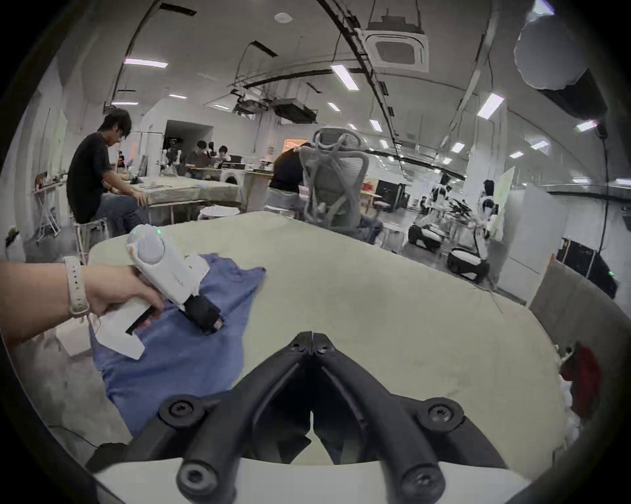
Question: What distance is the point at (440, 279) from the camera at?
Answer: Looks like 0.79 m.

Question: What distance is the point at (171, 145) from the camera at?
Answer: Looks like 4.10 m.

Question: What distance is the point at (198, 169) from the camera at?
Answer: Looks like 2.78 m.

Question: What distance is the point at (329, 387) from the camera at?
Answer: Looks like 0.07 m.

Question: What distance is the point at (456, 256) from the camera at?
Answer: Looks like 2.27 m.

